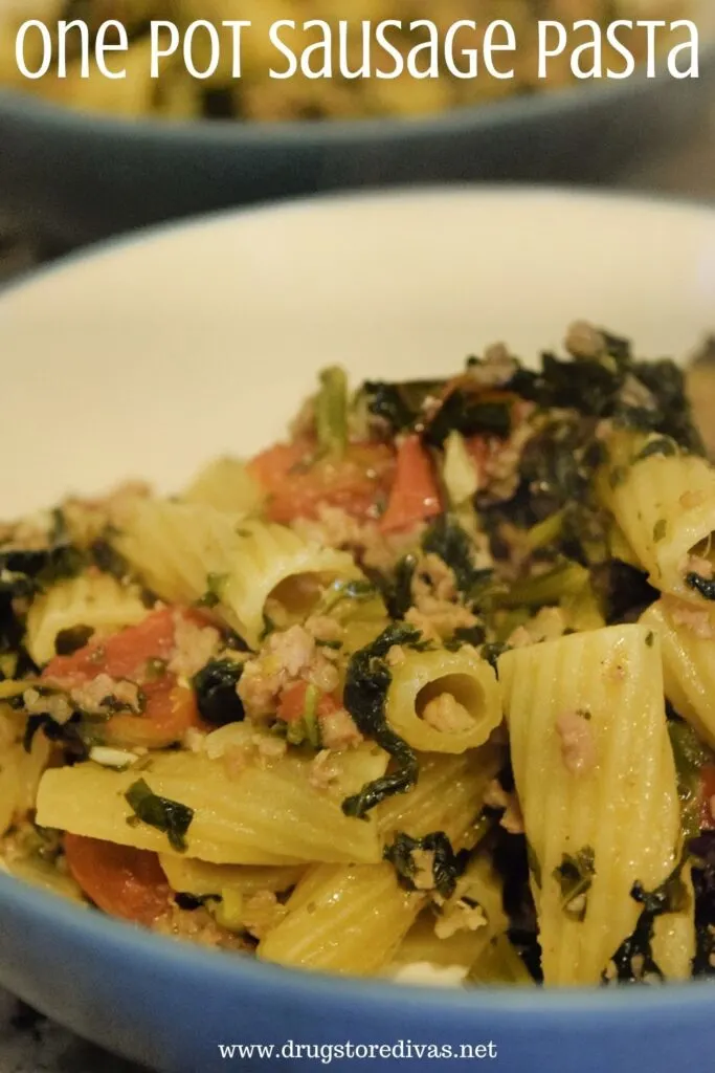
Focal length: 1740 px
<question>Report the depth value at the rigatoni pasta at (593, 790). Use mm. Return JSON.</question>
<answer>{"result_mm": 213}</answer>
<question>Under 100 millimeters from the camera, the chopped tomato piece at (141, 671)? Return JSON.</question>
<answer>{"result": false}</answer>
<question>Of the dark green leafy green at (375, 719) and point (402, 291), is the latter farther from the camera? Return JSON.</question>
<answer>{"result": true}</answer>
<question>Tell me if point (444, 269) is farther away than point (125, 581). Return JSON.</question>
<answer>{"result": true}</answer>
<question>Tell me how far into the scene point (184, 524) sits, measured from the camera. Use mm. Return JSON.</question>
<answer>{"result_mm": 256}</answer>
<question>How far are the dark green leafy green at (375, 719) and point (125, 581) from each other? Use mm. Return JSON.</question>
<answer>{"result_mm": 56}</answer>
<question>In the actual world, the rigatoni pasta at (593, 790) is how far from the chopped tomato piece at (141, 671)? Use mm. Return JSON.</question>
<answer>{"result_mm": 66}</answer>
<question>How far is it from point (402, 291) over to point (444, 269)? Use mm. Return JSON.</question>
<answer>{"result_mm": 9}</answer>
